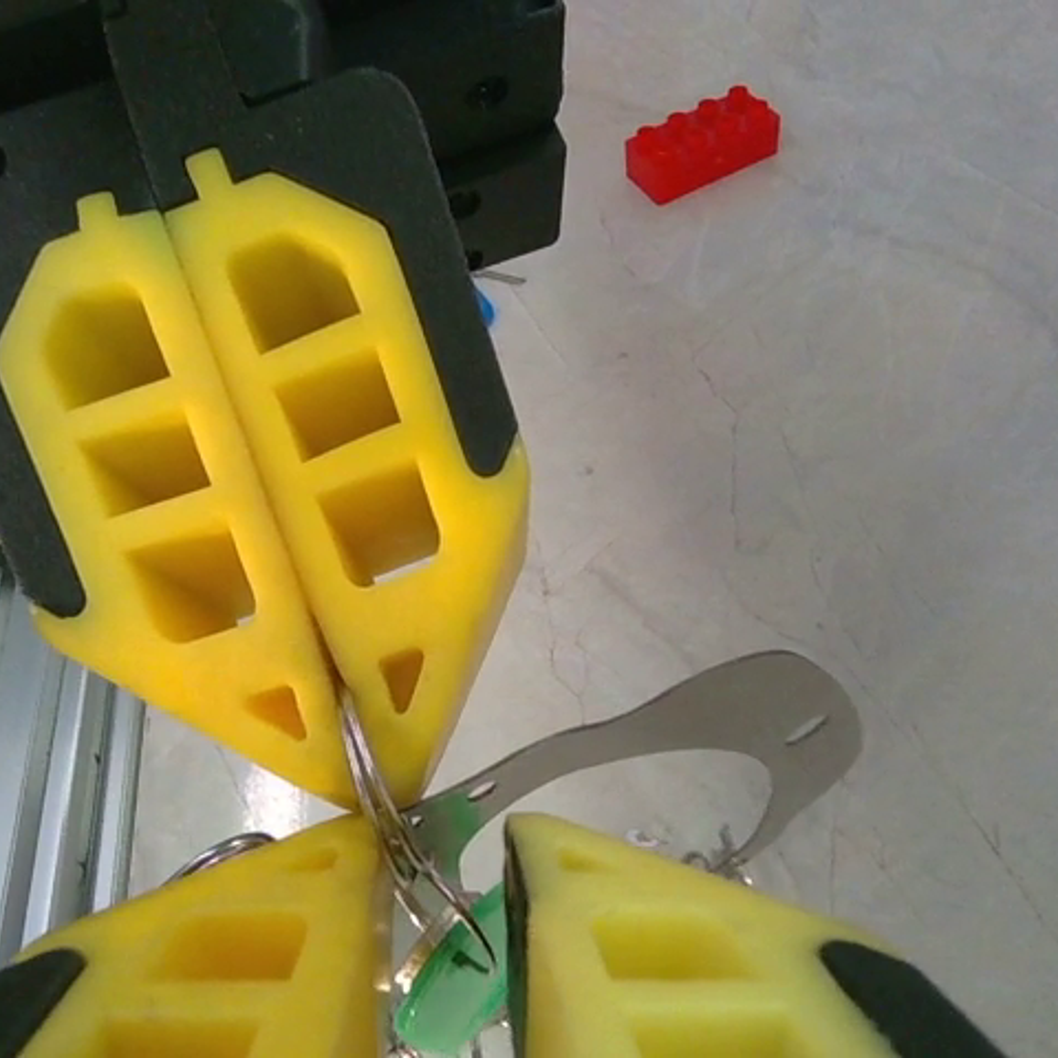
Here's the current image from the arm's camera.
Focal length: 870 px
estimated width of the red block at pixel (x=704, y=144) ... 33 mm
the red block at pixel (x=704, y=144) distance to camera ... 392 mm
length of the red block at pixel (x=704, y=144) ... 70 mm
